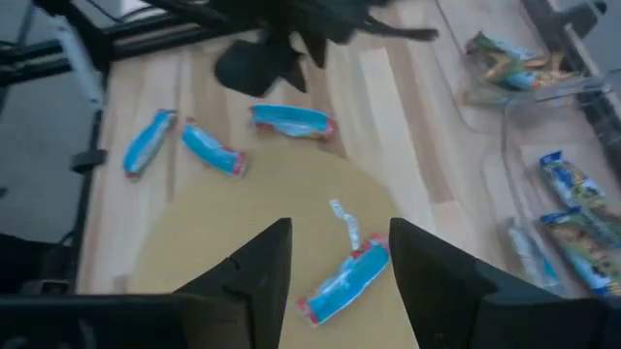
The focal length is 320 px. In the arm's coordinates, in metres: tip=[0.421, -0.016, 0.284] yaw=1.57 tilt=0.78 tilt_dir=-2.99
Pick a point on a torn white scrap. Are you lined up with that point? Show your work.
Torn white scrap: at (349, 227)
Going straight down, the gripper lands at: (356, 287)
Offset right in the picture ≈ -0.005 m
Offset up in the picture ≈ 0.075 m
Picture right, in the arm's axes = (cos(yaw), sin(yaw)) = (cos(1.57), sin(1.57)) = (0.001, 1.000)
Picture up, in the arm's axes = (-sin(yaw), cos(yaw)) = (-1.000, 0.001)
Move = offset right * picture right + offset up * picture up = -0.005 * (0.001, 1.000) + 0.075 * (-1.000, 0.001) = (-0.075, -0.005) m
Goal = tip + move = (0.421, -0.016) + (-0.075, -0.005) = (0.346, -0.021) m
Distance to move = sqrt((-0.075)^2 + (-0.005)^2) = 0.075 m
Lined up (within 0.02 m)? 0.075 >= 0.02, so no
